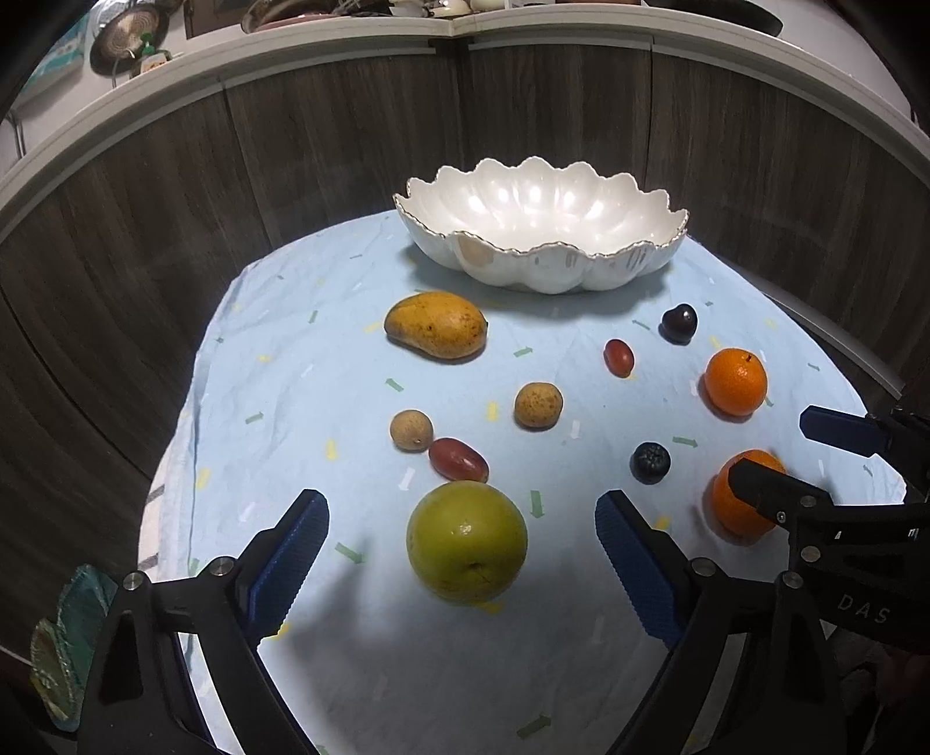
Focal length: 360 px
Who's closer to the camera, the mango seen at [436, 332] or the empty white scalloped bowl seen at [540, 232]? mango
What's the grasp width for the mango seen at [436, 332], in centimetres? 4.6
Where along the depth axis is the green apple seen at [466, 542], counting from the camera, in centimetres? 11.3
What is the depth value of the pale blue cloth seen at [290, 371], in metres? 0.242
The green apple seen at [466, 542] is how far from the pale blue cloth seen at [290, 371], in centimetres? 19.3
